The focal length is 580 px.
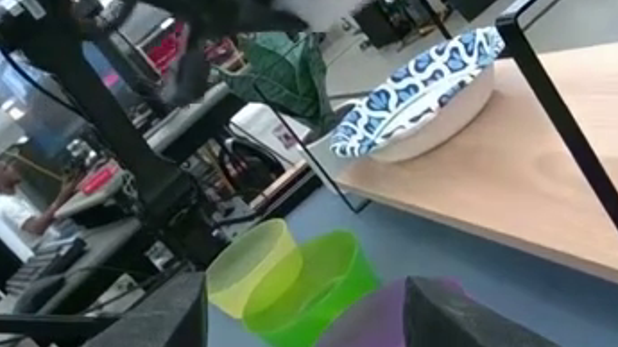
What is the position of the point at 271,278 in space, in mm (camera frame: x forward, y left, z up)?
(512, 34, -92)

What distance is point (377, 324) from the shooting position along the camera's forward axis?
1.276 ft

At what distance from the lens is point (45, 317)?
2.287ft

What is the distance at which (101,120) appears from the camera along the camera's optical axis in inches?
26.43

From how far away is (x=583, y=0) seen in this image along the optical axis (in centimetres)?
328.8

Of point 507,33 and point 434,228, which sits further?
point 434,228

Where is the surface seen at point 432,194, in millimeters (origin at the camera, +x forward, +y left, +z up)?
(441, -89, -16)

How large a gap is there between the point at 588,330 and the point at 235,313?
0.324 meters

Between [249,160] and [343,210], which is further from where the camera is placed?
[249,160]

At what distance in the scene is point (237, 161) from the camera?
5.891ft

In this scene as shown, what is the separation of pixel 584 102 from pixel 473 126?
9.5 centimetres

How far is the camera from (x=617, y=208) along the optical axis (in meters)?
0.234

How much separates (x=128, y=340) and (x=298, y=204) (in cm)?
69.5

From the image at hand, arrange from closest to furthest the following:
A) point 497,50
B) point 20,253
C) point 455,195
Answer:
point 455,195, point 497,50, point 20,253

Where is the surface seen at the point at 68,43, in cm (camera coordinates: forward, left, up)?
(63.2, 26.6, 14.3)

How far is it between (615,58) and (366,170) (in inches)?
8.66

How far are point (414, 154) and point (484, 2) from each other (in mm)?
3305

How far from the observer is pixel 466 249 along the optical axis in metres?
0.441

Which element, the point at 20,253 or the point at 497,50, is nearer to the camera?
the point at 497,50

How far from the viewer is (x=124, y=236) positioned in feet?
3.338

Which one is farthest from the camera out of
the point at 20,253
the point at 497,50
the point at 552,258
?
the point at 20,253

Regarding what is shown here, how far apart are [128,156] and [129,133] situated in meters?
0.028

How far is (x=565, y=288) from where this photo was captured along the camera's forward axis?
0.347 metres
